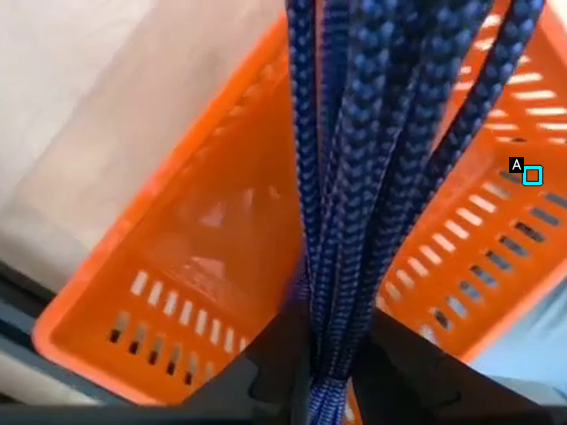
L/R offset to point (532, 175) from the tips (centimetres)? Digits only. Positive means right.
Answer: 8.0
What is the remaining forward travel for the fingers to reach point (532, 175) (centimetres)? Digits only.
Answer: 6.6
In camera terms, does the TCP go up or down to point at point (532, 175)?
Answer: up
